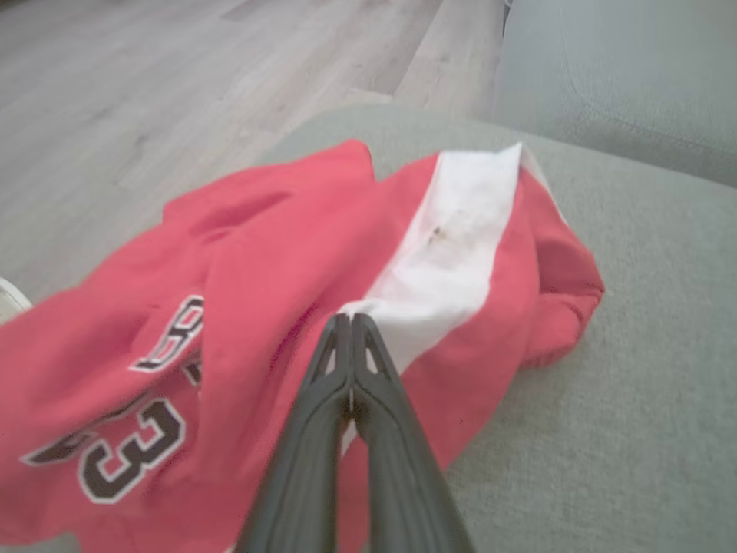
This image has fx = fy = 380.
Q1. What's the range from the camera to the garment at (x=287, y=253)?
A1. ~12.4 cm

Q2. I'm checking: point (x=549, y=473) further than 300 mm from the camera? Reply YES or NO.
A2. NO

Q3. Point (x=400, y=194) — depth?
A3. ~13.9 cm

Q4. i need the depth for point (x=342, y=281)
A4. ~12.2 cm

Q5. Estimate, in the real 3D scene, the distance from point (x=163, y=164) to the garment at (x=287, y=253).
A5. ~84.2 cm

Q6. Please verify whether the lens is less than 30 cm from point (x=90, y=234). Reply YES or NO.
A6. NO

